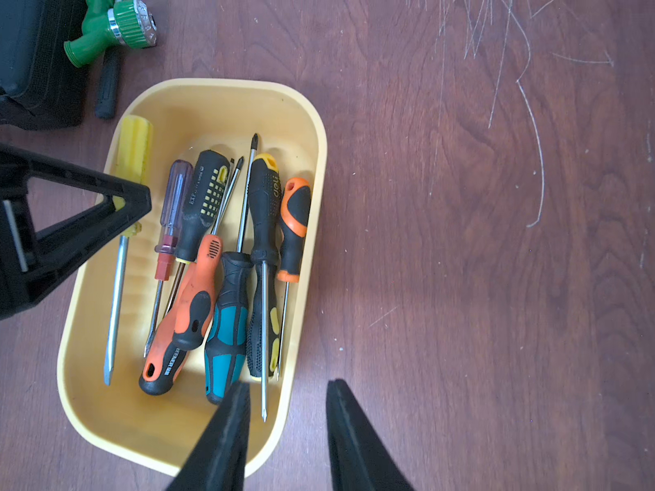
(1) Say the depth of the green tap fitting @ (114, 25).
Solution: 24.1 cm.
(2) Estimate how far from the lens the yellow storage box @ (318, 140) is.
Solution: 17.9 cm.
(3) What distance is there between the black grip @ (107, 89) and the yellow storage box @ (318, 140)?
Solution: 25.1 cm.
(4) I'm checking: the black grip @ (107, 89) further than 15 cm from the camera?
Solution: Yes.
(5) What's the range from the camera to the point at (149, 289)?
Solution: 23.2 cm.
(6) depth of the point at (226, 279)
Solution: 21.1 cm.
